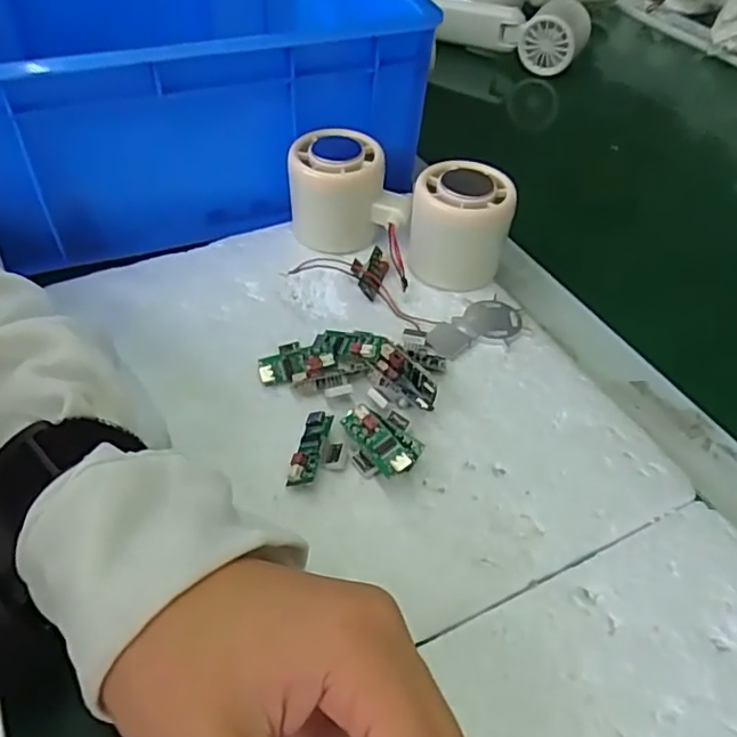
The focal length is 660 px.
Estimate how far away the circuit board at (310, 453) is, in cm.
29.7
